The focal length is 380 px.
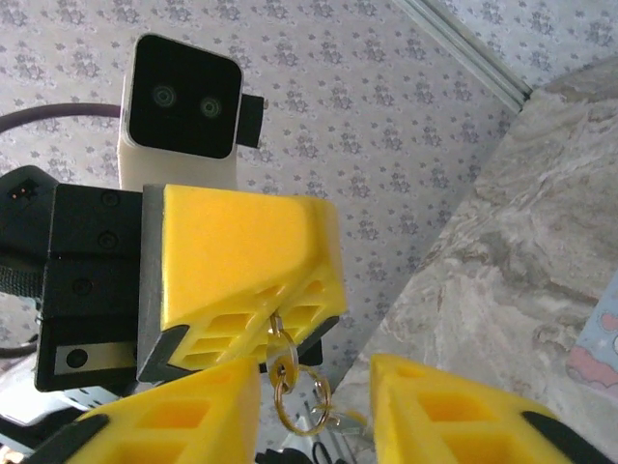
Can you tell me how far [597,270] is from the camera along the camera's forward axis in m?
0.386

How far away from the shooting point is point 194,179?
0.487 ft

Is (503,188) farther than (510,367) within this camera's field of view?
Yes

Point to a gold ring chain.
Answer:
(291, 388)

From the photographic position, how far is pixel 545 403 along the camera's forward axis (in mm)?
351

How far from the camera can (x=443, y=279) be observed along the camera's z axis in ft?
1.989

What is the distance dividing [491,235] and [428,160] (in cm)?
24.8

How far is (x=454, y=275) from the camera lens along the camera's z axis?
1.930 ft

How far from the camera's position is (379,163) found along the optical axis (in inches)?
29.29

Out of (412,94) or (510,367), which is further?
(412,94)

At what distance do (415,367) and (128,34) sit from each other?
2.456 feet

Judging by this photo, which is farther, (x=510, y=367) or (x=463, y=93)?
(x=463, y=93)

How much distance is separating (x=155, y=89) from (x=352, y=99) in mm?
631

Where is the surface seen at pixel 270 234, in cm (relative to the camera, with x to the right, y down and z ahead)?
(-0.9, 0.1, 8.3)

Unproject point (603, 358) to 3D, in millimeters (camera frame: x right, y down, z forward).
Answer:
(203, 88, 259)

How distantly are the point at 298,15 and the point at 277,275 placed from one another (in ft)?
2.403

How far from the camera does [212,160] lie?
15.2cm

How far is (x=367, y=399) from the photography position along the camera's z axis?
23.37 inches
